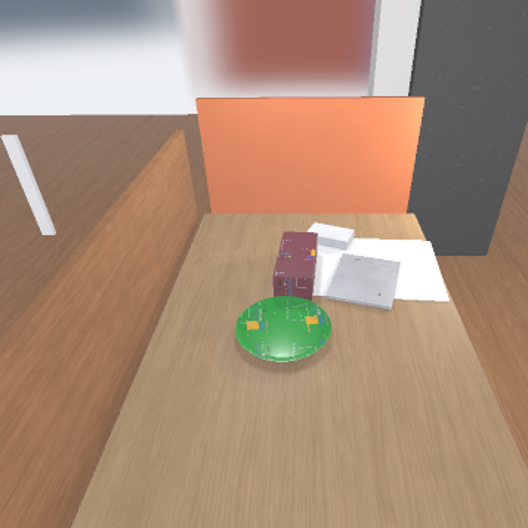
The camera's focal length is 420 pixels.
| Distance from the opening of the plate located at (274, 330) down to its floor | 1.3 cm |
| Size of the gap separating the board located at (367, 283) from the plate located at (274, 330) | 4.8 cm |
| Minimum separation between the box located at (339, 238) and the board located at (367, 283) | 2.8 cm |
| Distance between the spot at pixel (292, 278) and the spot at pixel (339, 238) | 27.1 cm |
